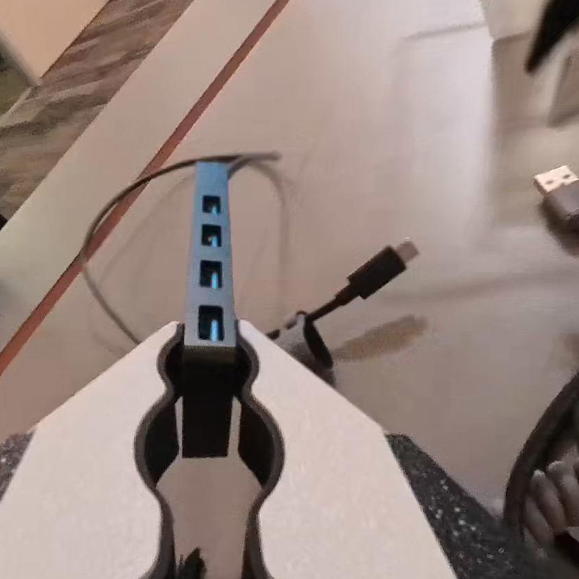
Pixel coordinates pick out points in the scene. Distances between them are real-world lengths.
I want to know how far the spot at column 511, row 79 is from the spot at column 345, row 380. -> Approx. 7.2in
Camera distance of the spot at column 526, row 249? -> Approx. 9.4in
Could you estimate how far the spot at column 148, row 61 is from the camera? -> Approx. 24.1in
between the spot at column 252, row 108 and the spot at column 345, row 380 which is further from camera -> The spot at column 252, row 108
Check the photo: how much farther is the spot at column 511, row 79 than the spot at column 109, row 412? -> Approx. 8.8in
